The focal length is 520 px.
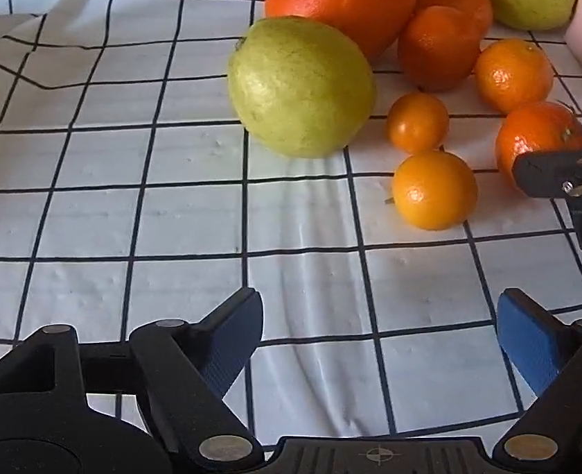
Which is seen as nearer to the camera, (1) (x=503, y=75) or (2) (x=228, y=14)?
(1) (x=503, y=75)

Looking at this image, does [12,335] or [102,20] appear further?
[102,20]

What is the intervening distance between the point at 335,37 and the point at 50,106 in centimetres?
16.7

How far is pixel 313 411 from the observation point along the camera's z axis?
0.566ft

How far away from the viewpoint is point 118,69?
0.935 feet

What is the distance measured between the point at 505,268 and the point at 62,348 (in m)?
0.176

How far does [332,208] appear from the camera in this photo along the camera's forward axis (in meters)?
0.224

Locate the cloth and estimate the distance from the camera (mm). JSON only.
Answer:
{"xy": [99, 131], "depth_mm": 254}

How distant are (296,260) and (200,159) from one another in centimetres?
7.2

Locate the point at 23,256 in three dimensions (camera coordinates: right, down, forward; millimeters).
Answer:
(-120, 12, 210)

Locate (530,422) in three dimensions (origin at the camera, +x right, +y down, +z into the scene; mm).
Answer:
(33, 27, 65)

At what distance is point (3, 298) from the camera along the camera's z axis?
198mm

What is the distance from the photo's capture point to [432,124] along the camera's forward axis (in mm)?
225

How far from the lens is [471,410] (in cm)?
17.0

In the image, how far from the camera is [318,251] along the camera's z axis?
211 mm

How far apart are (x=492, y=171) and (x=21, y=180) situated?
0.769 ft

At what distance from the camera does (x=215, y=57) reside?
0.289 meters

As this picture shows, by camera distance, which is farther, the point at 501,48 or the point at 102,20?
the point at 102,20
